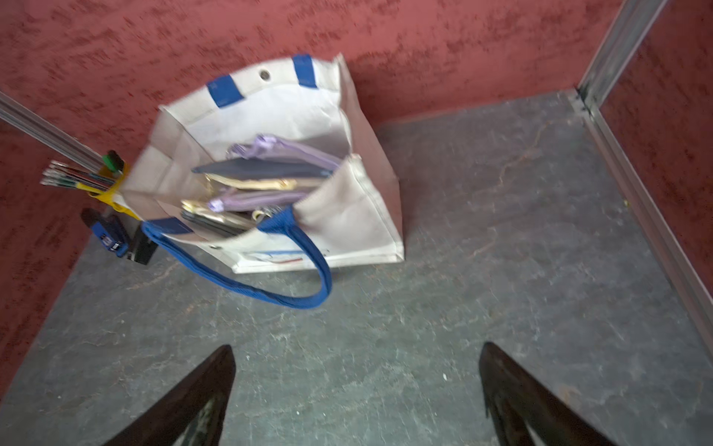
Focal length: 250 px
Measured left/right from the fingertips, the bag seen at (290, 99) sits 8.8 centimetres to the left.
For the fingertips to be even with the bag seen at (290, 99), the arm must advance 31.9 centimetres.
